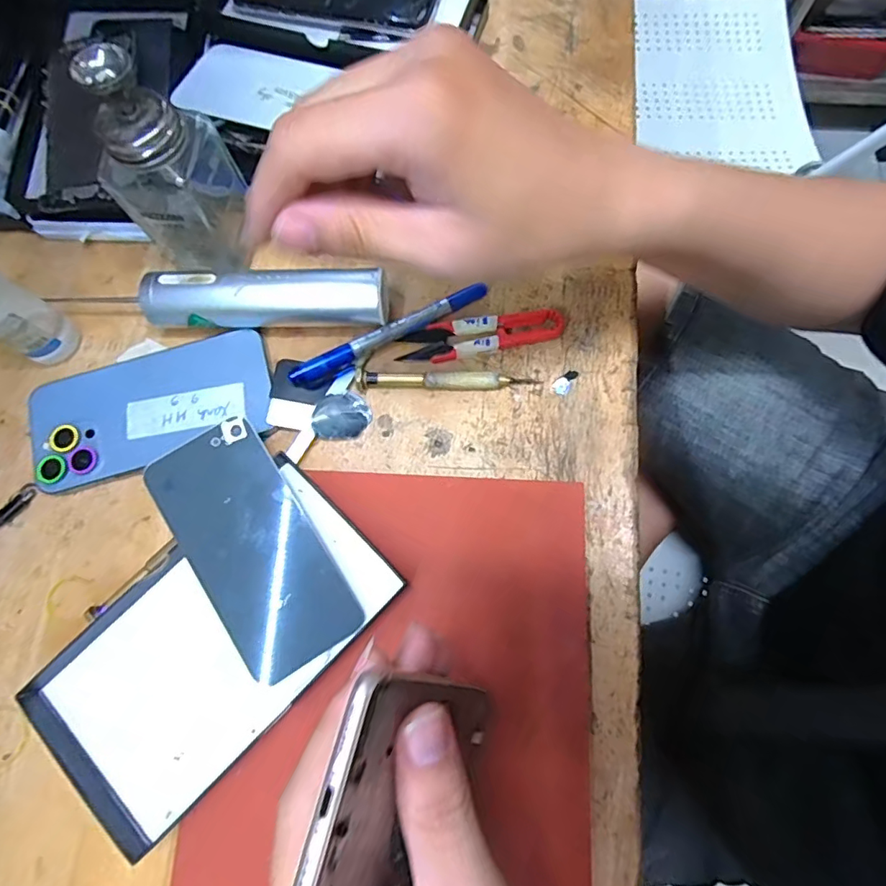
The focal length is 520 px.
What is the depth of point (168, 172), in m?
0.26
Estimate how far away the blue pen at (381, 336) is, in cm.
31.5
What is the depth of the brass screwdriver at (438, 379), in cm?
31.3
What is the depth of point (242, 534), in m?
0.27
